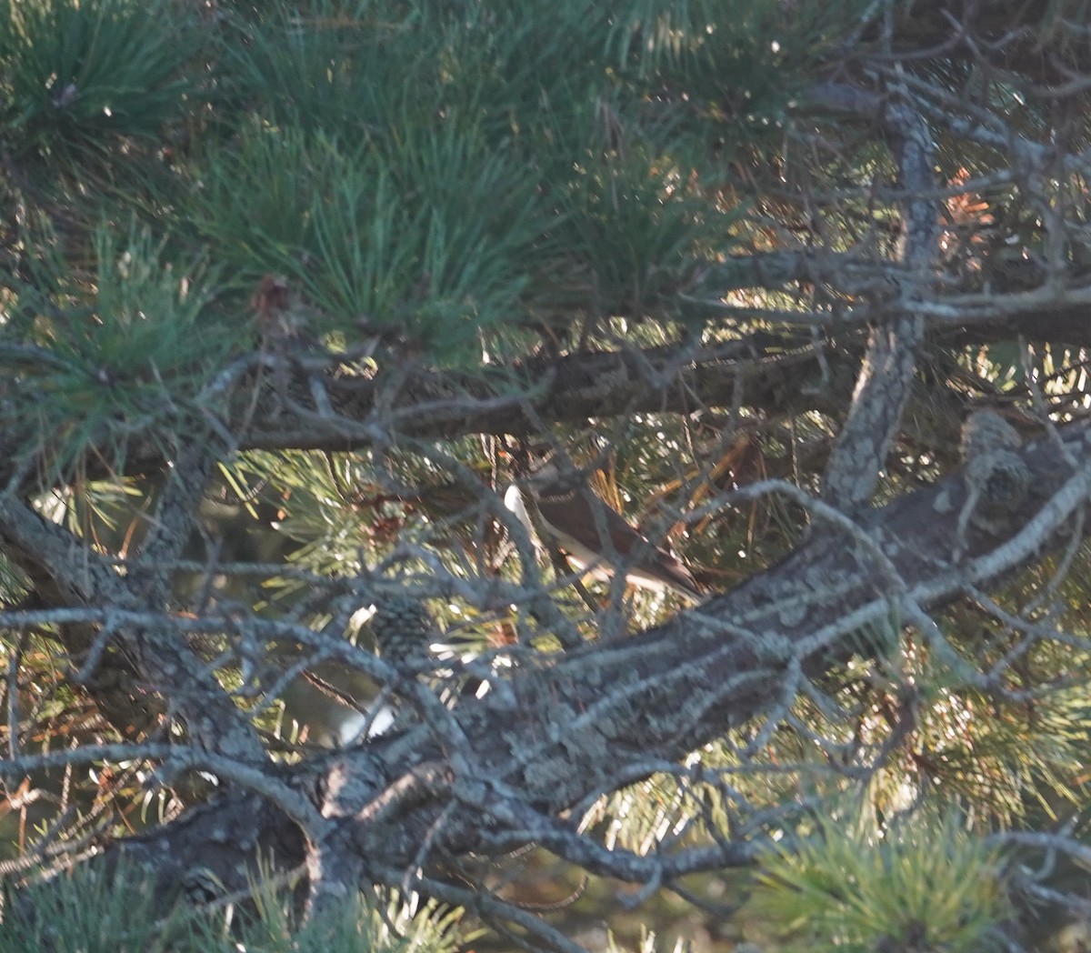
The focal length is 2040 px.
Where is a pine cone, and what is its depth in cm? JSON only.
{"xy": [993, 464], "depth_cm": 115.9}
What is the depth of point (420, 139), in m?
1.017
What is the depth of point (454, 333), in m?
0.936
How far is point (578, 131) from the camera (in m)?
1.050
